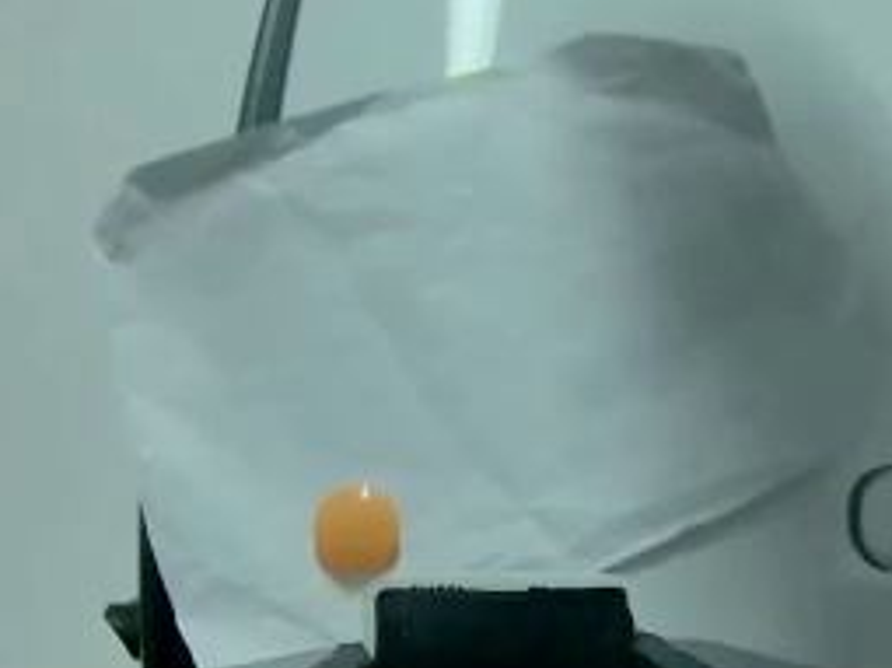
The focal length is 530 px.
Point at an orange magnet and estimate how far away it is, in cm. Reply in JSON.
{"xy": [358, 526], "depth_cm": 17.5}
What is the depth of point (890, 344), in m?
0.211
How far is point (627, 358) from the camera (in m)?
0.196
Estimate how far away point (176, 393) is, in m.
0.179
